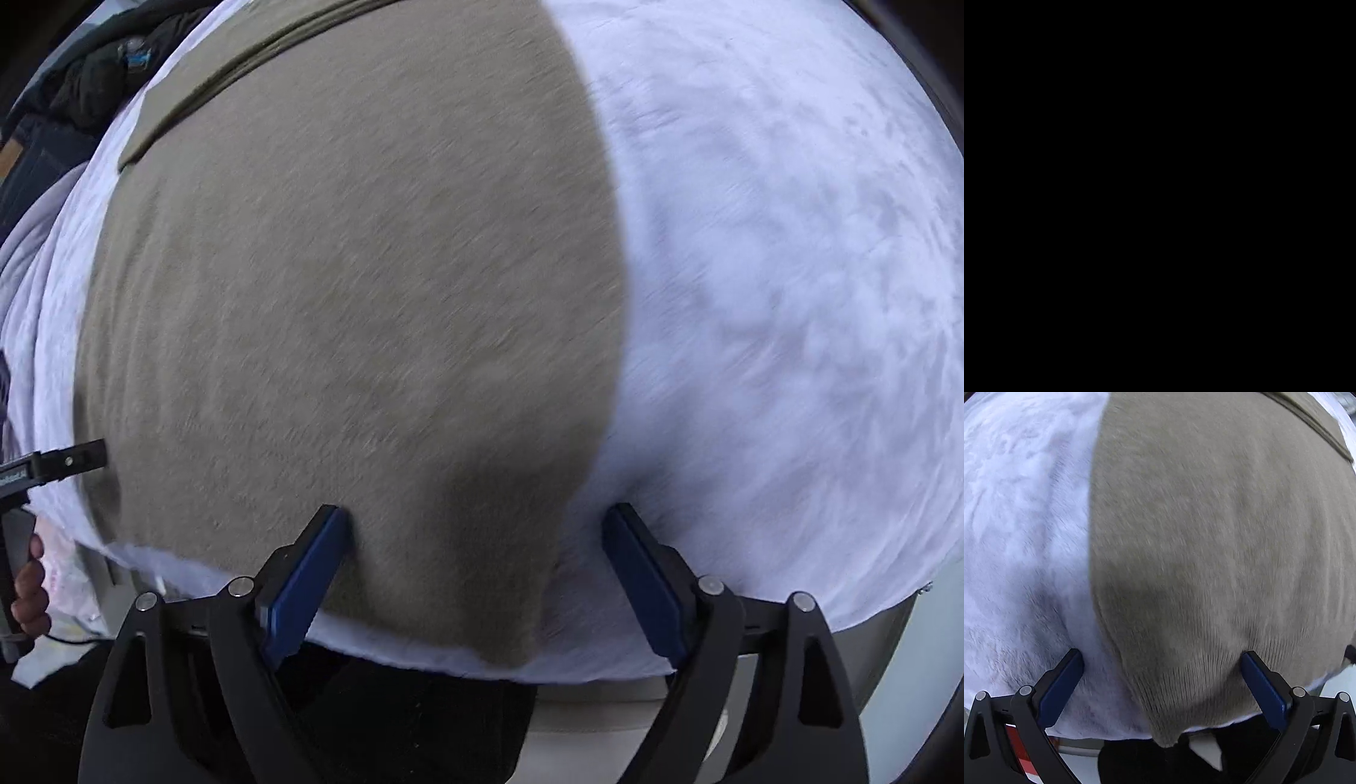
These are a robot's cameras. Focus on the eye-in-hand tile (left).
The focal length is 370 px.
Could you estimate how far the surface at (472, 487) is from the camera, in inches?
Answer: 4.5
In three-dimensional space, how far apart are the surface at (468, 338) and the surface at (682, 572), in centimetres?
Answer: 9.0
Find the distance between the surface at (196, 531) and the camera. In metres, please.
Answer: 0.137
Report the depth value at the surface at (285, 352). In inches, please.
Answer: 4.9
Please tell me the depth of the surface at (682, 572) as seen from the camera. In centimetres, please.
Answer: 7.4
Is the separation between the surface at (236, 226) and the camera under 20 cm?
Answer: yes
